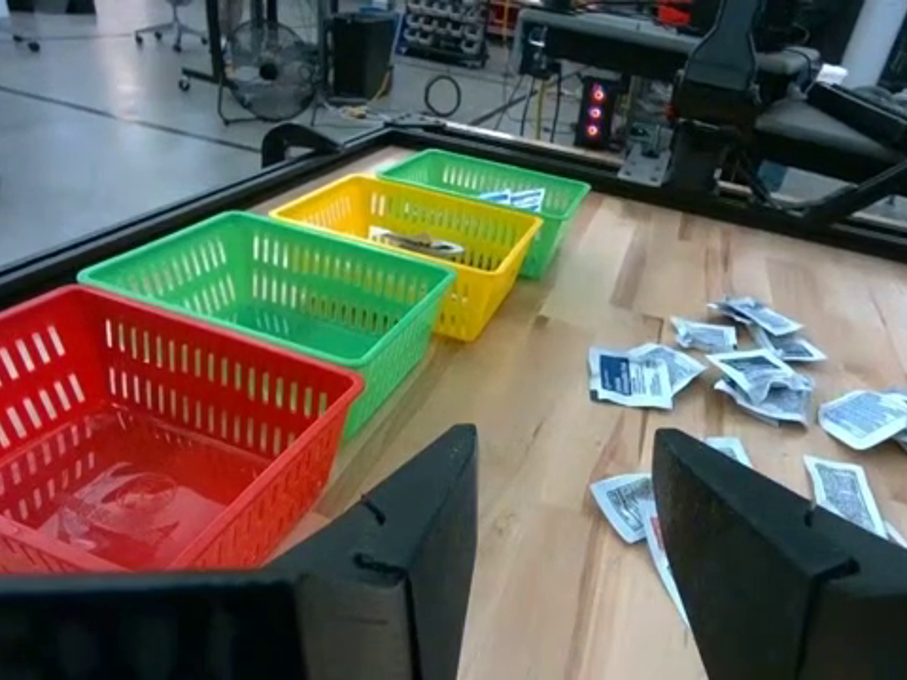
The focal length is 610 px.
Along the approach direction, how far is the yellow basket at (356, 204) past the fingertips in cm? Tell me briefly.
Still 38.9 centimetres.
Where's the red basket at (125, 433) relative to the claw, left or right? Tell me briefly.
From what I can see, left.
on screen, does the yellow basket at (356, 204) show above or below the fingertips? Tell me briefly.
The yellow basket at (356, 204) appears above the fingertips in the picture.
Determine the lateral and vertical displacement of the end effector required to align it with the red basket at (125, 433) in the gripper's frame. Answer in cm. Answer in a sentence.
Go 19.2 centimetres left and 8.0 centimetres down.
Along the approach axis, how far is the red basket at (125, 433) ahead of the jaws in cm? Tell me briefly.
Roughly 15.4 centimetres ahead of the tips.
